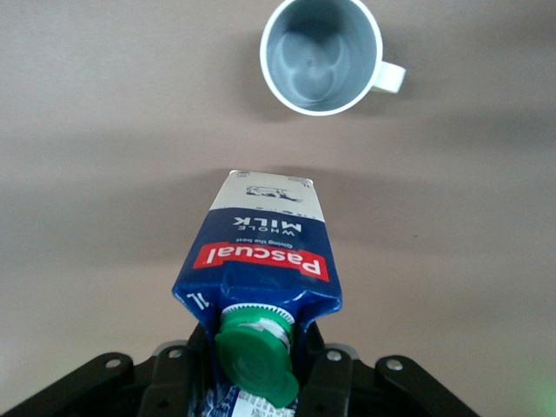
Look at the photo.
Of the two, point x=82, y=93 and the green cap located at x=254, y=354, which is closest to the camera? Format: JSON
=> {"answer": "green cap located at x=254, y=354"}
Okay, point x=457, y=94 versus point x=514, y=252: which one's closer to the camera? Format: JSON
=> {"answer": "point x=457, y=94"}
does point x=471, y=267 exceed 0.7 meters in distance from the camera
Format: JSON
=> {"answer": false}
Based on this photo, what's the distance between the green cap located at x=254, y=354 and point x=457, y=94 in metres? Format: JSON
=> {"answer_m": 0.321}
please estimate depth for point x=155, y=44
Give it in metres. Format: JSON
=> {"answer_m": 0.316}
